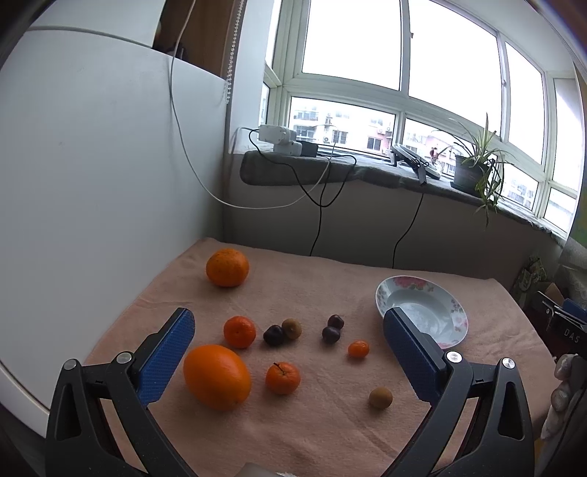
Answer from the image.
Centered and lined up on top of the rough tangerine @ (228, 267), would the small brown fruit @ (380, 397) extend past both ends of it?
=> no
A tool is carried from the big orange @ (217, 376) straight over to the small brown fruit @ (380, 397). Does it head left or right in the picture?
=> right
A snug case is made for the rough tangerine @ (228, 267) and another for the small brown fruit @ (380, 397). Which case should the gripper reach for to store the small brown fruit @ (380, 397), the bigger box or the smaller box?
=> the smaller box
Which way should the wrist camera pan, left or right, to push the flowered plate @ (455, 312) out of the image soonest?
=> left
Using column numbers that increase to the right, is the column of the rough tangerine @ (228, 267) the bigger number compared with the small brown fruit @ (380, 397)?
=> no
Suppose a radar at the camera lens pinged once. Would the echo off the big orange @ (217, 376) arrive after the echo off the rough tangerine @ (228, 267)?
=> no
